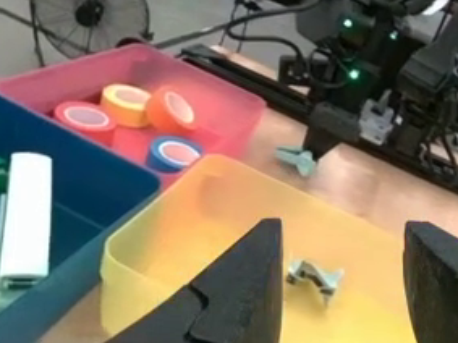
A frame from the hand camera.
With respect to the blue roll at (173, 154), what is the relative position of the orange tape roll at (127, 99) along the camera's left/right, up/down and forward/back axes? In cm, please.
left: 7.0 centimeters; up: 6.2 centimeters; forward: 6.9 centimeters
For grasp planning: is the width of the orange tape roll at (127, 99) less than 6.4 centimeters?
yes
